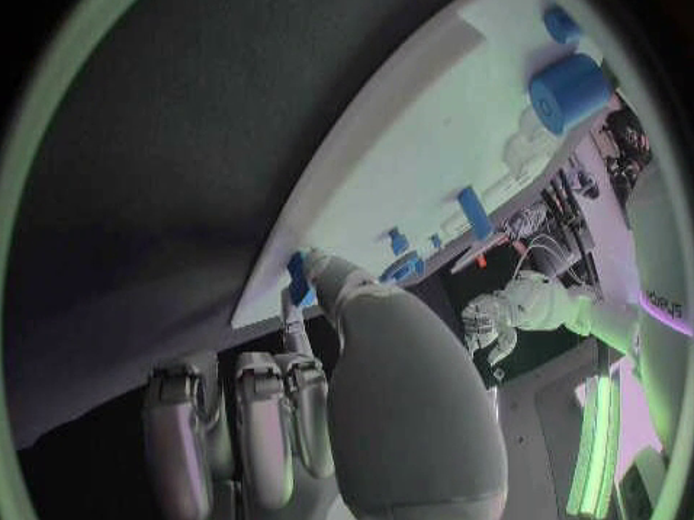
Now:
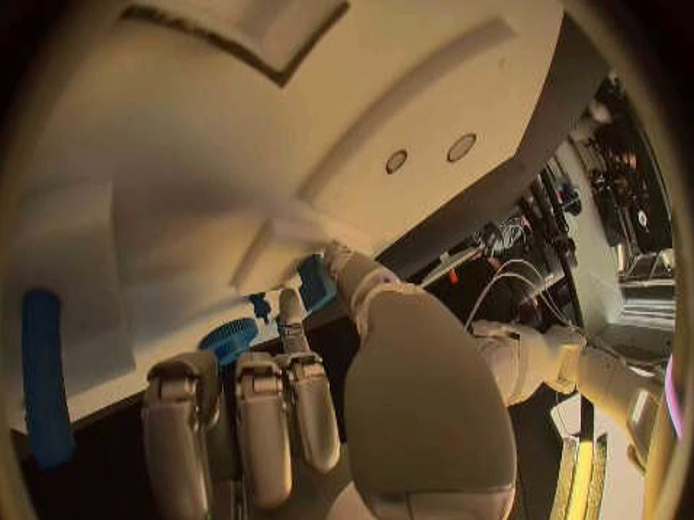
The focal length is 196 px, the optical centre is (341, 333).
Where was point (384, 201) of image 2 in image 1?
[494, 199]
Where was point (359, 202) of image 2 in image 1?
[490, 199]
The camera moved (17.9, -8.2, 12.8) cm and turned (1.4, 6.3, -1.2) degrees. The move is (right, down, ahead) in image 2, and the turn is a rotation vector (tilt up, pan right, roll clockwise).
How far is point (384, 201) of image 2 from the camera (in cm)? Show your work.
Match in image 1: (494, 199)
Lens distortion: too large to triangulate
Estimated depth ≈ 11.3 cm
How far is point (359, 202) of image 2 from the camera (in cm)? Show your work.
Match in image 1: (490, 199)
Lens distortion: too large to triangulate
Estimated depth ≈ 10.1 cm
